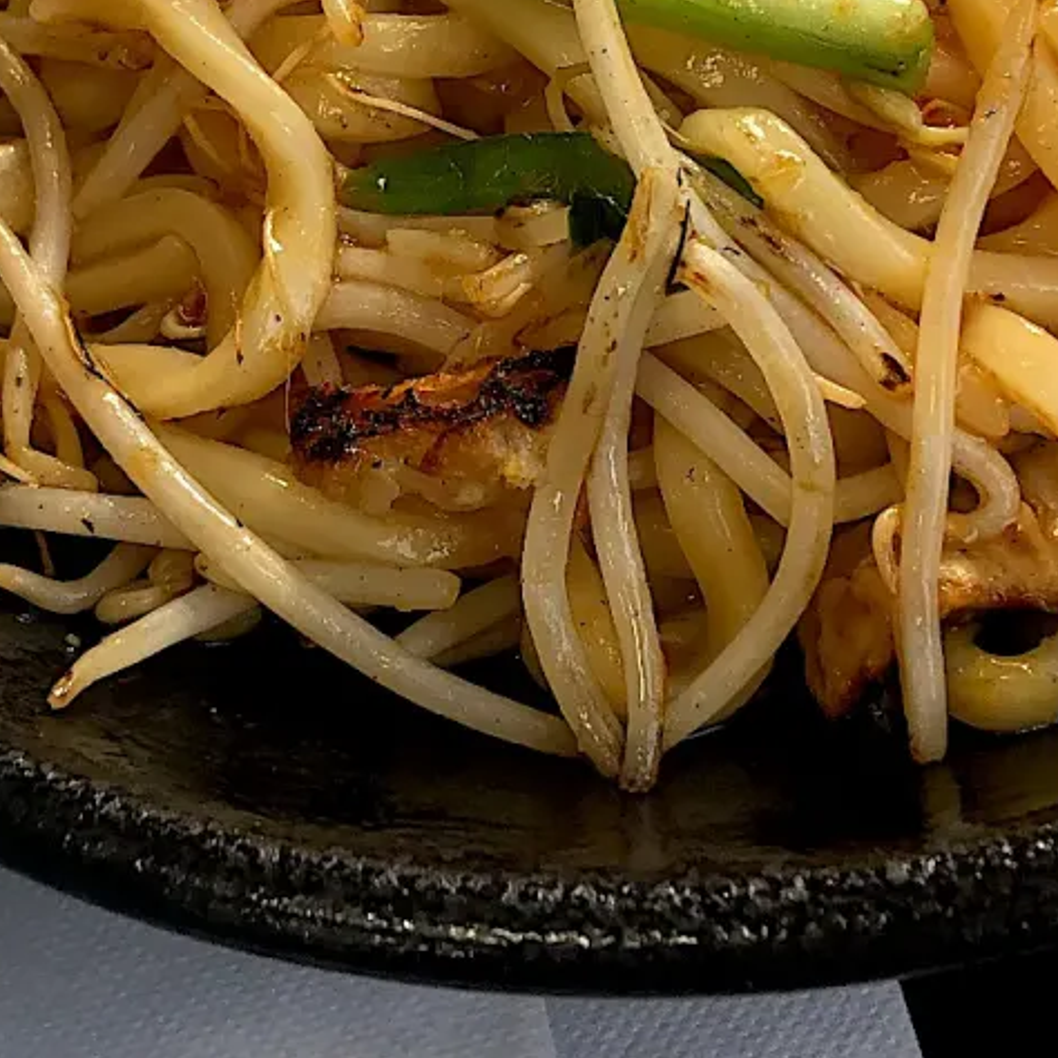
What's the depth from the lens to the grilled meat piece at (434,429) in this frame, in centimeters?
31.7
